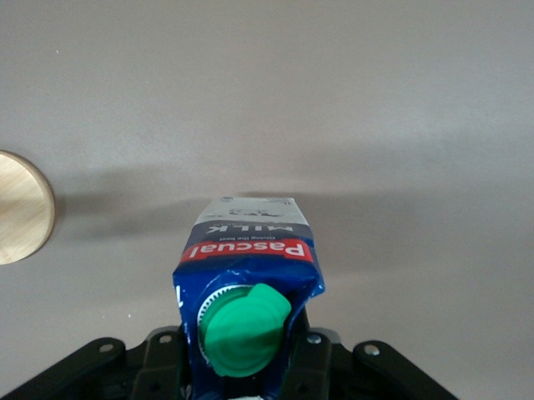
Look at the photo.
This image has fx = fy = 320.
the round green cap at pixel (242, 325) observed depth: 11.7 centimetres
the round green cap at pixel (242, 325) width, estimated: 3.0 centimetres
